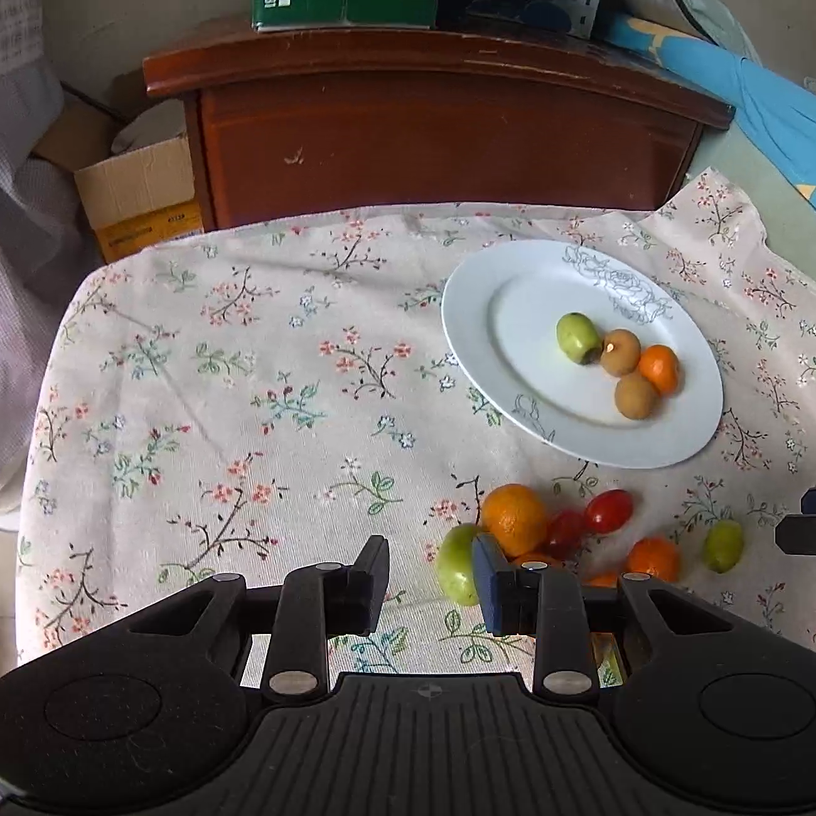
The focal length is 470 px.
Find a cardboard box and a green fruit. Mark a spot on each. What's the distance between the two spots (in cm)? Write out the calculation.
Cardboard box: at (136, 195), depth ≈ 34.5 cm
Green fruit: at (454, 562), depth ≈ 19.3 cm
Offset in the image plane ≈ 41.1 cm
Depth offset = 34.5 - 19.3 = 15.2 cm
Straight-line distance = √(offset in the image plane² + depth offset²) = √(41.1² + 15.2²) = 43.8 cm
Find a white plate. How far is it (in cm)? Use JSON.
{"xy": [475, 314], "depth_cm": 29.2}
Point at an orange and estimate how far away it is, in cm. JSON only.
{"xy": [516, 520], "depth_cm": 20.0}
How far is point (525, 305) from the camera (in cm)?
31.3
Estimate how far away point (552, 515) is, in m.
0.23
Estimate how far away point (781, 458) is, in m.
0.27
